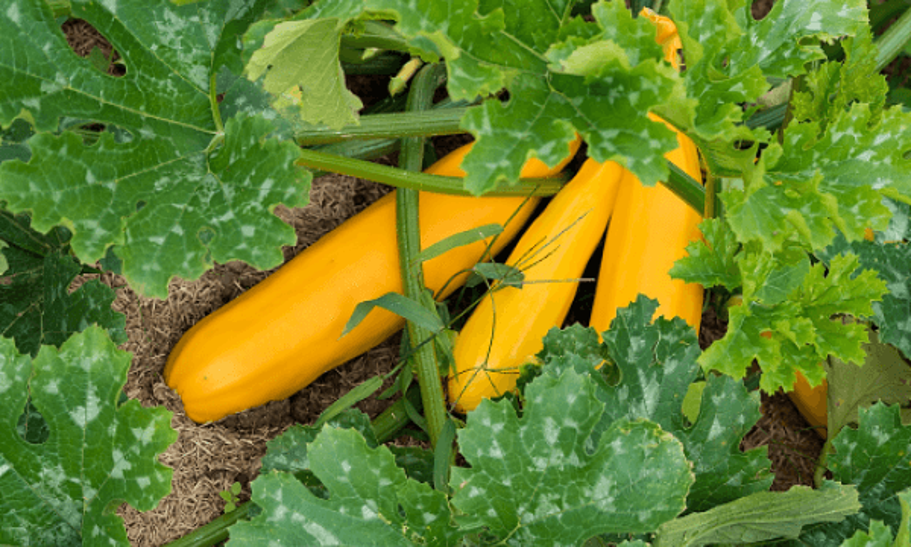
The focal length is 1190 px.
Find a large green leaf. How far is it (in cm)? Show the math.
Location: (662, 400)
Edges: (611, 324), (762, 488)
Size in the image = √((762 − 611)² + (488 − 324)²) = 223 px
Real size ≈ 10.6 cm
Depth = focal length × real size / size in the image = 1190 × 10.6 / 223 = 56.6 cm
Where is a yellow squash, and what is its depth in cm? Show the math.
Location: (328, 298)
Edges: (179, 392), (577, 143)
Size in the image = √((577 − 179)² + (392 − 143)²) = 469 px
Real size ≈ 25.1 cm
Depth = focal length × real size / size in the image = 1190 × 25.1 / 469 = 63.7 cm
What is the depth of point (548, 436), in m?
0.509
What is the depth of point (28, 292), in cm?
60.8
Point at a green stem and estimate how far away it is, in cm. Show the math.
Location: (410, 254)
Edges: (419, 72), (431, 445)
Size in the image = √((431 − 419)² + (445 − 72)²) = 373 px
Real size ≈ 19.7 cm
Depth = focal length × real size / size in the image = 1190 × 19.7 / 373 = 62.8 cm
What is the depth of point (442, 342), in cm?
62.8
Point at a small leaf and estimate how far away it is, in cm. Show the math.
Location: (397, 309)
Edges: (354, 310), (439, 318)
Size in the image = √((439 − 354)² + (318 − 310)²) = 85 px
Real size ≈ 4.4 cm
Depth = focal length × real size / size in the image = 1190 × 4.4 / 85 = 61.6 cm
